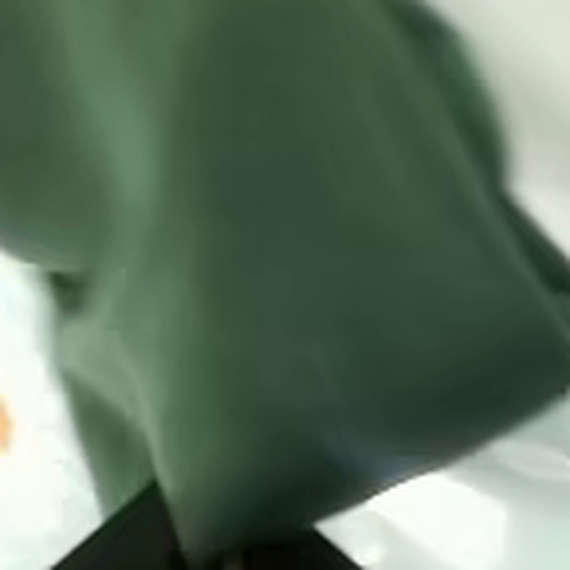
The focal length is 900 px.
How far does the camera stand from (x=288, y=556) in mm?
143

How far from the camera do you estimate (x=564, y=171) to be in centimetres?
20.1

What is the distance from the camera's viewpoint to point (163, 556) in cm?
14.4

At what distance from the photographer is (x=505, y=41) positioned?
8.02 inches

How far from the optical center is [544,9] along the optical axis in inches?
7.70

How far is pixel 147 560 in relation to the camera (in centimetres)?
14.0
